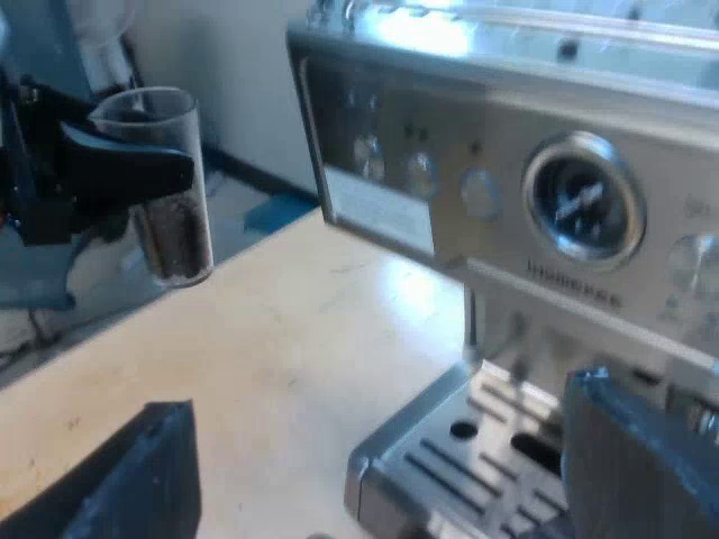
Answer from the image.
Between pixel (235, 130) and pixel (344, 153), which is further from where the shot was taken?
Pixel (235, 130)
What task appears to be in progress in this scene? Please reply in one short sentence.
A robot appears to be handling a beaker of dark contents, possibly to prepare coffee.
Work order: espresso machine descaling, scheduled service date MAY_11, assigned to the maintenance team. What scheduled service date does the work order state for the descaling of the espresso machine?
MAY_11
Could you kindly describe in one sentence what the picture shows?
A black robotic gripper holds a clear beaker with dark contents above a pale tabletop, beside a steel espresso machine with a round gauge on its front.
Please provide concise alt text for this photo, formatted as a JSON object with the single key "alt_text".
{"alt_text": "A steel espresso machine on a pale tabletop, with a black robotic gripper holding a clear beaker of dark contents to the left."}
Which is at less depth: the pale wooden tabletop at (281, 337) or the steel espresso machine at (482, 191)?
The steel espresso machine
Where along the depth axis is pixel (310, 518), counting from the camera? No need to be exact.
19 inches
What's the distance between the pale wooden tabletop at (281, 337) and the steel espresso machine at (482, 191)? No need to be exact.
17 inches
